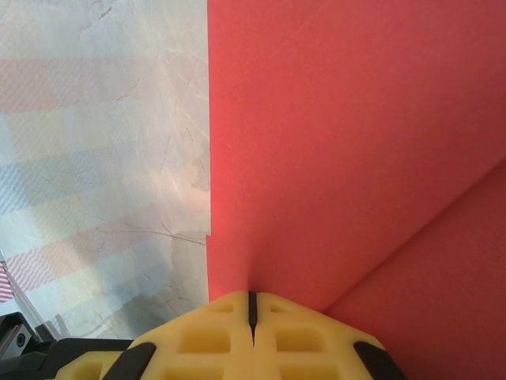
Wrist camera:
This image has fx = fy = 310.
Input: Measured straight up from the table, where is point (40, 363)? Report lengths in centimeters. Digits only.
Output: 4.7
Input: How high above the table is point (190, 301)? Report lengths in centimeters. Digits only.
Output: 0.0
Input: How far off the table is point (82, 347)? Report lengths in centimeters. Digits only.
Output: 3.3
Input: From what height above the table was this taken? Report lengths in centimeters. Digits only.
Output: 5.8
